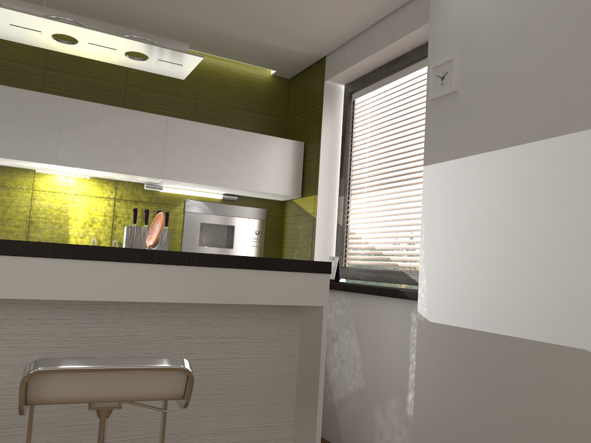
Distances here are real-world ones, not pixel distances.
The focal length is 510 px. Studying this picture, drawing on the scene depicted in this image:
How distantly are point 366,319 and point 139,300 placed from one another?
1.56 m

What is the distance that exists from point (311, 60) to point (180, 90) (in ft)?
3.35

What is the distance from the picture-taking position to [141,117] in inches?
133

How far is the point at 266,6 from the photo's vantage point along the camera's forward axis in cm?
311

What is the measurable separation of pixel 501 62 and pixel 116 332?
6.41ft

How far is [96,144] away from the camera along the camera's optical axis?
325cm

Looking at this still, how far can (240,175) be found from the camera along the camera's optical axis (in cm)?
369

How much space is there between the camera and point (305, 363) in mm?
2339

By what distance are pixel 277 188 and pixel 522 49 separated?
2.08 meters

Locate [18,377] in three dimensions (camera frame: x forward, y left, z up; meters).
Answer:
(1.87, 1.02, -0.57)

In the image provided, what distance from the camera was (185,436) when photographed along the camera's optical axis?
2146 mm

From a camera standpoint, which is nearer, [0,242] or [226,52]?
[0,242]

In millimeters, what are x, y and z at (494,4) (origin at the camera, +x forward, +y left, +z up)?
(2251, -874, 953)

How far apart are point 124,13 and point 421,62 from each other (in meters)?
1.92

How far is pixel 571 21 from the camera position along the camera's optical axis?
191 cm

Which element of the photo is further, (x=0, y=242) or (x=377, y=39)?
(x=377, y=39)

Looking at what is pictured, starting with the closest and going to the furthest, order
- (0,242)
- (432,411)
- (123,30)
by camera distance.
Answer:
(0,242) < (123,30) < (432,411)

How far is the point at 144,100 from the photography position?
3.73 meters

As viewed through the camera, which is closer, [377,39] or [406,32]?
[406,32]

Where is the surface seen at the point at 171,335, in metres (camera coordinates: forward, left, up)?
(2.14, 0.52, -0.48)

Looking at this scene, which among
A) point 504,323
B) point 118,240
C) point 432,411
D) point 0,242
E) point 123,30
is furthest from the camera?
point 118,240

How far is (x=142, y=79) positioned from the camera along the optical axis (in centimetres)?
373

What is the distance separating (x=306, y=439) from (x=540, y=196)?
1416 mm
